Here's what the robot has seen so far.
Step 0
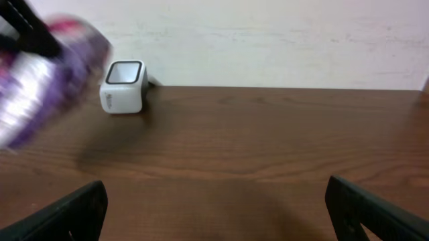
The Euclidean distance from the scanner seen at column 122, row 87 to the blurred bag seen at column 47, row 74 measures 0.226 meters.
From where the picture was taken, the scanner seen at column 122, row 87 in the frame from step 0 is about 0.454 meters away.
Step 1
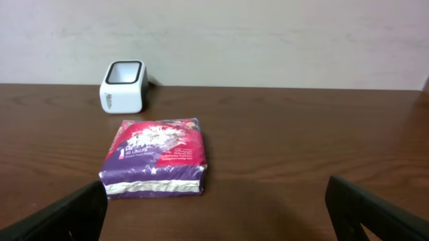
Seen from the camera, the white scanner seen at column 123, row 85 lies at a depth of 0.459 meters.
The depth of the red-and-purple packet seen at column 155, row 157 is 0.269 meters.
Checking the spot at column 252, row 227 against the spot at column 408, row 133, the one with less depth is the spot at column 252, row 227.
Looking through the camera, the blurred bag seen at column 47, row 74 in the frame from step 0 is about 0.229 meters away.
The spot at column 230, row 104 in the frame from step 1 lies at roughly 0.519 meters from the camera.
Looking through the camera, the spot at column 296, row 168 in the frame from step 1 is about 0.335 meters away.
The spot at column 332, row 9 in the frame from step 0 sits 0.501 meters from the camera.
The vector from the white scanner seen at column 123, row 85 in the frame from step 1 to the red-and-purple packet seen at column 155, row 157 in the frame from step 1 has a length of 0.254 meters.
